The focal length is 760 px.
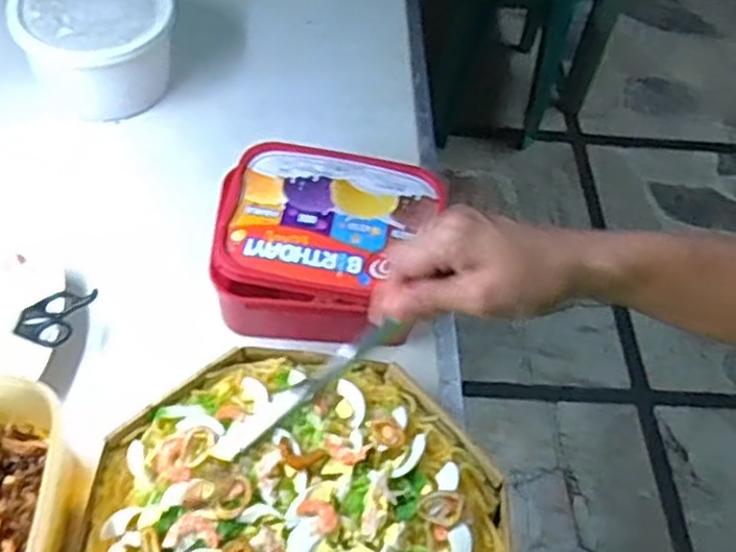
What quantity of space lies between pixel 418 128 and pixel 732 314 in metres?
0.496

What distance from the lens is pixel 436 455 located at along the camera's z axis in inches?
23.59

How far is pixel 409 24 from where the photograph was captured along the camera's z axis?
38.82 inches

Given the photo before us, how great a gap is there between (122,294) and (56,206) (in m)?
0.121

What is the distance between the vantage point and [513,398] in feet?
4.875

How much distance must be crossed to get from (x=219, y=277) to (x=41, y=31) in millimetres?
346

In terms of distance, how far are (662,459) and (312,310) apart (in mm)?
1043

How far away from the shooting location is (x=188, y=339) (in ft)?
2.870

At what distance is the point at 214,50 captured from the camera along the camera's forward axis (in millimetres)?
890

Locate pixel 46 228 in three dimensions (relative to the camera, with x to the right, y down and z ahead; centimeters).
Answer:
(-35.3, -5.3, 81.0)

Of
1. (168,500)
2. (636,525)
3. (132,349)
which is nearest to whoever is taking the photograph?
(168,500)

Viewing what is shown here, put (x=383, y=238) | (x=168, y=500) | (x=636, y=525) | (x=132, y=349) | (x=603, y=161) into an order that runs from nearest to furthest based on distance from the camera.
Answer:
(x=168, y=500), (x=383, y=238), (x=132, y=349), (x=636, y=525), (x=603, y=161)

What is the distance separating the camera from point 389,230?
2.208 feet

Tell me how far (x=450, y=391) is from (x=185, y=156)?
395mm

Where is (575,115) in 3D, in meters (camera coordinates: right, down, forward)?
(0.531, -0.417, 1.970)

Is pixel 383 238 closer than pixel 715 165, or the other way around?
pixel 383 238

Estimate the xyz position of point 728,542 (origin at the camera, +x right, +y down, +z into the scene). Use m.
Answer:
(0.617, 0.456, 1.357)

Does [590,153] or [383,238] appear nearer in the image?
[383,238]

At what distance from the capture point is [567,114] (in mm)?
1968

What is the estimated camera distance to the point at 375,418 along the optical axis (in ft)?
1.999

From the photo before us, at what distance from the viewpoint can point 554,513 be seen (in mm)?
1360

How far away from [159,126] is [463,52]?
4.189 ft
